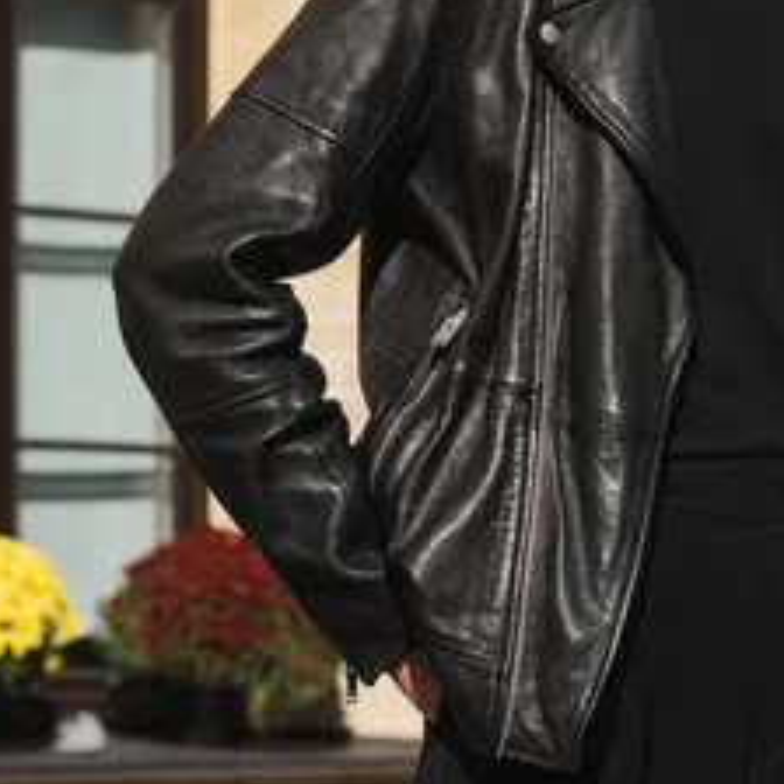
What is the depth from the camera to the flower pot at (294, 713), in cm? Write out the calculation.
Edges: (251, 723), (346, 713)
Physical size parallel to the image plane ≈ 20.6 cm
Size in pixels = √((346 - 251)² + (723 - 713)²) = 96 px
Focal length ≈ 4030 px
Depth = focal length × physical size / size in pixels = 4030 × 20.6 / 96 = 864.8 cm
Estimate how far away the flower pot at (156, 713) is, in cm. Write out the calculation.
Edges: (106, 706), (196, 706)
Physical size parallel to the image plane ≈ 19.6 cm
Size in pixels = 196 - 106 = 90 px
Depth = focal length × physical size / size in pixels = 4030 × 19.6 / 90 = 877.6 cm
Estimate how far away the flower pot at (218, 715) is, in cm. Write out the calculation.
Edges: (186, 731), (252, 731)
Physical size parallel to the image plane ≈ 14.1 cm
Size in pixels = 252 - 186 = 66 px
Depth = focal length × physical size / size in pixels = 4030 × 14.1 / 66 = 861.0 cm
